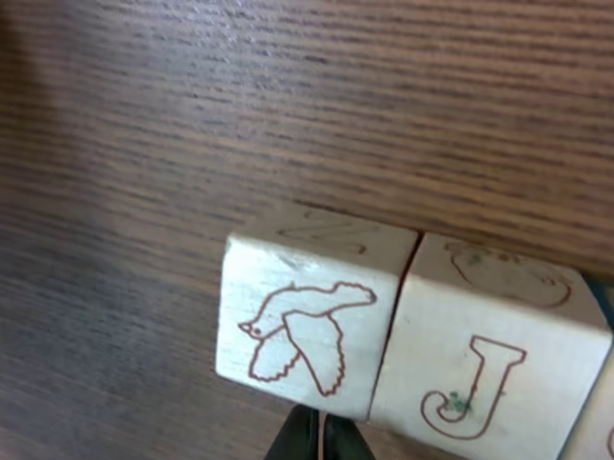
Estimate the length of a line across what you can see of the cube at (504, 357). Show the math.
Physical size ≈ 3.0 cm
Endpoints: (394, 318), (590, 389)
Size in pixels = √((590 − 394)² + (389 − 318)²) = 208 px
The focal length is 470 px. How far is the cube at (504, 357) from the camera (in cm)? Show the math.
Distance = focal length × physical size ÷ size in pixels = 470 × 3.0 ÷ 208 = 6.8 cm
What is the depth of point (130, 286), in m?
0.13
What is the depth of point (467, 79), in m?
0.09
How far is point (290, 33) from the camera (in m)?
0.09
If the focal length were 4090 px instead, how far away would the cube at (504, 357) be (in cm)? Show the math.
Distance = focal length × physical size ÷ size in pixels = 4090 × 3.0 ÷ 208 = 59.0 cm
